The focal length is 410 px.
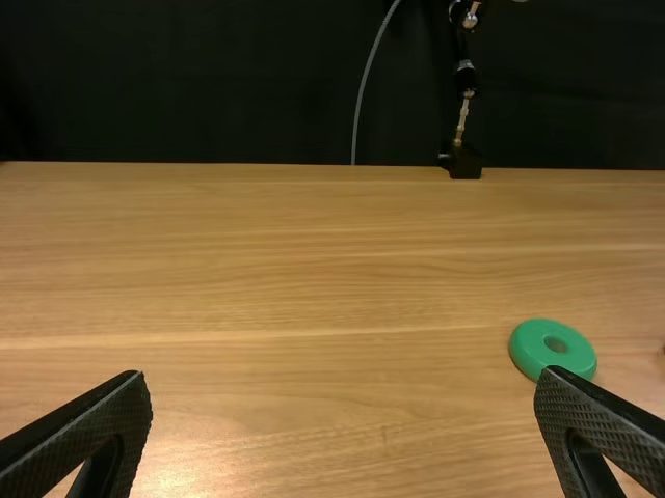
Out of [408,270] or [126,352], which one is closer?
[126,352]

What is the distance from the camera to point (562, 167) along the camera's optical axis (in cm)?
76.0

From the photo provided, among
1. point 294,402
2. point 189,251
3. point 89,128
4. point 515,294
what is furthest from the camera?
point 89,128

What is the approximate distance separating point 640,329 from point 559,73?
507 millimetres

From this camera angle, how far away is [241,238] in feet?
1.375

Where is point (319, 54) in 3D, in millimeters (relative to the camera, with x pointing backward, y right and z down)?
(-605, -25, -288)

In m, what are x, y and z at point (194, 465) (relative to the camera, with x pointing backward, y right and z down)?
(-0.219, -0.077, 0.119)

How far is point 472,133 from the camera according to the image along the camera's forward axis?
0.713 m

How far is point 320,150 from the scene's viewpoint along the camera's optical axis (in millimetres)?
679

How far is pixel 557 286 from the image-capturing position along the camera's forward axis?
0.382 meters

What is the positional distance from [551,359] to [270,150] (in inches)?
20.56

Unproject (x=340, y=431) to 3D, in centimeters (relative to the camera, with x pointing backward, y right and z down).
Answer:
(-24.3, 0.3, 11.1)

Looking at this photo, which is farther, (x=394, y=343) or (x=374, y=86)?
(x=374, y=86)

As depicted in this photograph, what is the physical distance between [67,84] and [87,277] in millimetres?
389

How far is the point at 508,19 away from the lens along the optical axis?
62.6 centimetres

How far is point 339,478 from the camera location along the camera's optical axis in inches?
8.58

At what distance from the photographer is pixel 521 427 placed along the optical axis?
0.824ft

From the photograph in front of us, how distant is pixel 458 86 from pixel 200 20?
37.5cm

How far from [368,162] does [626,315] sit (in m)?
0.447

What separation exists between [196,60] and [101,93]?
150mm

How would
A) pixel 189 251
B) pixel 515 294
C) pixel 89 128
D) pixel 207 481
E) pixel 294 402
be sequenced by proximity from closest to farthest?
pixel 207 481 < pixel 294 402 < pixel 515 294 < pixel 189 251 < pixel 89 128

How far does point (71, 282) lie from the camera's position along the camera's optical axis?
34.2 centimetres

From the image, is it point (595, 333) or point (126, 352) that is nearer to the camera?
point (126, 352)
